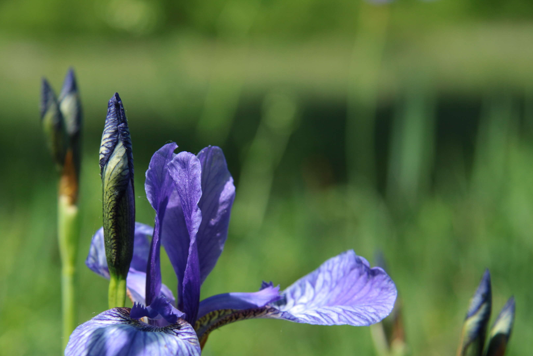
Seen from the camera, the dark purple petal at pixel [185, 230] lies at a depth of 8 inches.
